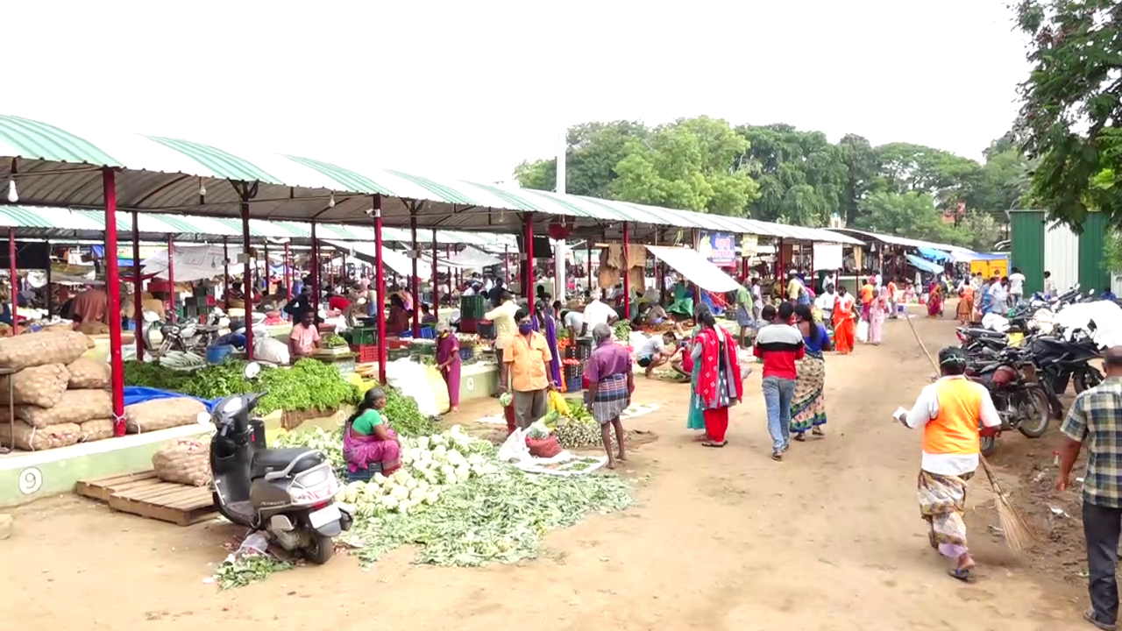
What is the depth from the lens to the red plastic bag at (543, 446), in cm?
841.4
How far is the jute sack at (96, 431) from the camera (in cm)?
748.4
